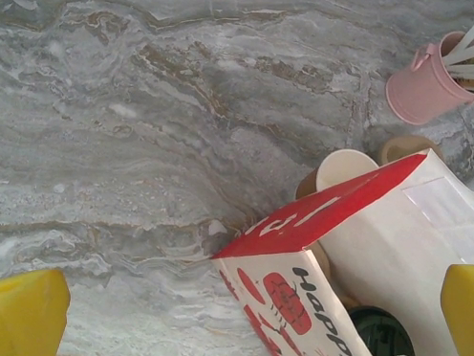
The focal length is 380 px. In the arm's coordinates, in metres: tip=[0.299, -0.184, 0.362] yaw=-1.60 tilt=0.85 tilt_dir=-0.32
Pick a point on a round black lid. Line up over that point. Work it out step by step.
Round black lid: at (383, 341)
Where the gripper would land: (152, 288)
Offset right in the picture ≈ 0.198 m
Offset up in the picture ≈ -0.044 m
Picture right, in the arm's axes = (cos(yaw), sin(yaw)) = (cos(-1.60), sin(-1.60)) = (-0.029, -1.000)
Picture up, in the arm's axes = (-sin(yaw), cos(yaw)) = (1.000, -0.029)
Move = offset right × picture right + offset up × picture up = 0.198 × (-0.029, -1.000) + (-0.044) × (1.000, -0.029) = (-0.050, -0.197) m
Goal = tip + move = (0.299, -0.184) + (-0.050, -0.197) = (0.249, -0.381) m
Distance to move = √((-0.050)² + (-0.197)²) = 0.203 m
Lined up before moving (within 0.02 m)? 0.203 ≥ 0.02, so no
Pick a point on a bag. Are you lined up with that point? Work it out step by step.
Bag: at (396, 234)
Where the gripper would land: (152, 288)
Offset right in the picture ≈ 0.187 m
Offset up in the picture ≈ 0.042 m
Picture right, in the arm's axes = (cos(yaw), sin(yaw)) = (cos(-1.60), sin(-1.60)) = (-0.029, -1.000)
Picture up, in the arm's axes = (-sin(yaw), cos(yaw)) = (1.000, -0.029)
Move = offset right × picture right + offset up × picture up = 0.187 × (-0.029, -1.000) + 0.042 × (1.000, -0.029) = (0.037, -0.188) m
Goal = tip + move = (0.299, -0.184) + (0.037, -0.188) = (0.336, -0.372) m
Distance to move = √(0.037² + (-0.188)²) = 0.192 m
Lined up (within 0.02 m)? 0.192 ≥ 0.02, so no
